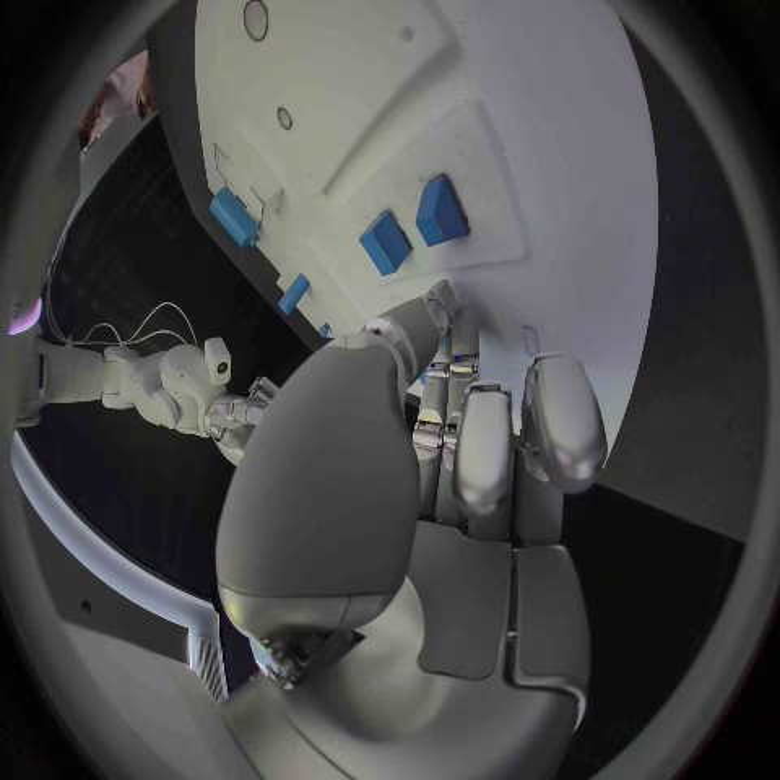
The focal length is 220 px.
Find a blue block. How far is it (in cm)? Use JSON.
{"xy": [439, 215], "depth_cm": 7.2}
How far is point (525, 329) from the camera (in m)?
0.112
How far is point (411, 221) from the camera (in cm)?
9.7
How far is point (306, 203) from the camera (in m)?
0.139
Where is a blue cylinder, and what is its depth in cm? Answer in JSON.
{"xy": [291, 299], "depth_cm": 21.3}
